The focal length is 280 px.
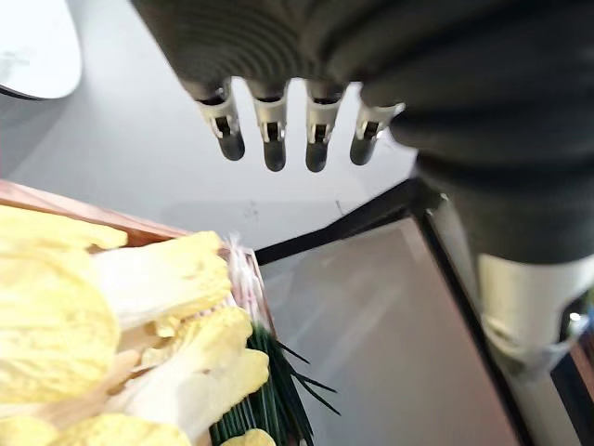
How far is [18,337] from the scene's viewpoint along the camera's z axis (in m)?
0.086

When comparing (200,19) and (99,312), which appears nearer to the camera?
(200,19)

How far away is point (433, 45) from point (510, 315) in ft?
0.344

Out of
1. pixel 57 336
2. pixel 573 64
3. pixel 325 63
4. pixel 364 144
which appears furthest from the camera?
pixel 364 144

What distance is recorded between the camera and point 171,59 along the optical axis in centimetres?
8.6

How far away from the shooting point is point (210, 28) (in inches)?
2.59

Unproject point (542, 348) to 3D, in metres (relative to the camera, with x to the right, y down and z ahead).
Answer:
(0.099, 0.049, 0.117)

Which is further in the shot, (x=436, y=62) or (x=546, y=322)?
(x=546, y=322)

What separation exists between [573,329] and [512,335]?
2.0 centimetres

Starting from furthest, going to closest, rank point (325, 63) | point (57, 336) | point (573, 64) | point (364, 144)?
point (364, 144), point (57, 336), point (325, 63), point (573, 64)

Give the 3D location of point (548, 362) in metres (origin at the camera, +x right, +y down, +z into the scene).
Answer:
(0.109, 0.059, 0.125)

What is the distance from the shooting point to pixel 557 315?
102mm

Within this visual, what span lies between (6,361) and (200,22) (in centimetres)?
11.0

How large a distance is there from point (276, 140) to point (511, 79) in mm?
157

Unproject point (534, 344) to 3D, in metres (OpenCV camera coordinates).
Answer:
(0.094, 0.046, 0.116)

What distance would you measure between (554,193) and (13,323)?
0.498 ft

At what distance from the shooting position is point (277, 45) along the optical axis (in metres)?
0.067

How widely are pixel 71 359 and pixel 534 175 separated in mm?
144

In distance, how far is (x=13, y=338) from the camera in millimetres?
85

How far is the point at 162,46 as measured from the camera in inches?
3.17

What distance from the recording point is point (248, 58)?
7.2 centimetres

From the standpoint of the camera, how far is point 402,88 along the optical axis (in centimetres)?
5.9

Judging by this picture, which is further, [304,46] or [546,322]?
[546,322]
